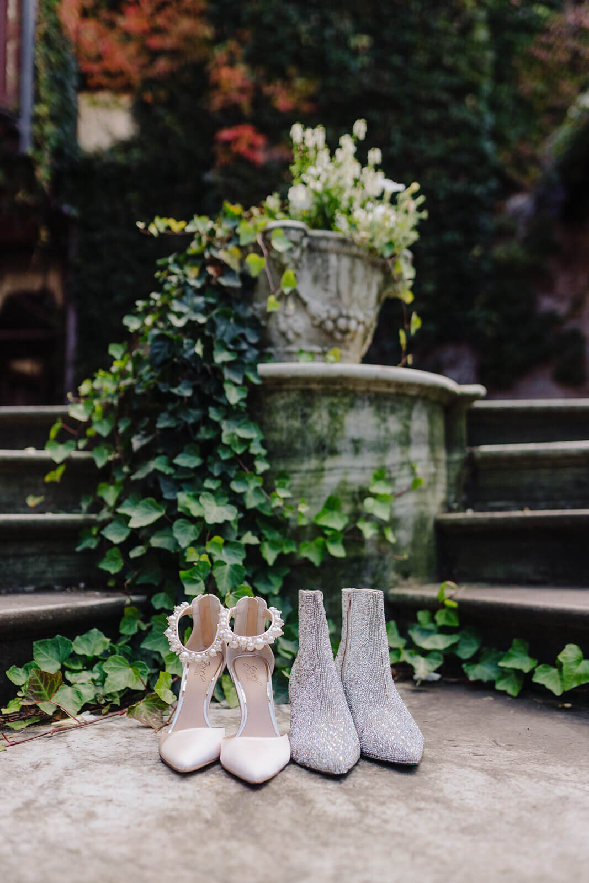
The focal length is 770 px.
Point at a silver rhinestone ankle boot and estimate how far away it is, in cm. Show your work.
Pixel: (319, 697)
Edge pixels: (306, 591), (328, 772)
Span in pixels = √((328 - 306)² + (772 - 591)²) = 182 px
Physical span ≈ 21.1 cm
Depth = focal length × physical span / span in pixels = 770 × 21.1 / 182 = 89.3 cm
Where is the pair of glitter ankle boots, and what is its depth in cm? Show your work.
Pixel: (347, 690)
Edge pixels: (344, 589), (353, 766)
Span in pixels = √((353 - 344)² + (766 - 589)²) = 177 px
Physical span ≈ 20.9 cm
Depth = focal length × physical span / span in pixels = 770 × 20.9 / 177 = 90.9 cm
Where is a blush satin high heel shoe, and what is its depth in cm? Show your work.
Pixel: (254, 694)
Edge pixels: (251, 599), (256, 782)
Span in pixels = √((256 - 251)² + (782 - 599)²) = 183 px
Physical span ≈ 22.1 cm
Depth = focal length × physical span / span in pixels = 770 × 22.1 / 183 = 93.0 cm
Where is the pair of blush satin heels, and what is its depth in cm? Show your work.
Pixel: (249, 687)
Edge pixels: (213, 595), (229, 772)
Span in pixels = √((229 - 213)² + (772 - 595)²) = 178 px
Physical span ≈ 21.4 cm
Depth = focal length × physical span / span in pixels = 770 × 21.4 / 178 = 92.6 cm
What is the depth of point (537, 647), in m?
1.113
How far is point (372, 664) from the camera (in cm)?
93.7
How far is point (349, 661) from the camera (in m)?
0.942
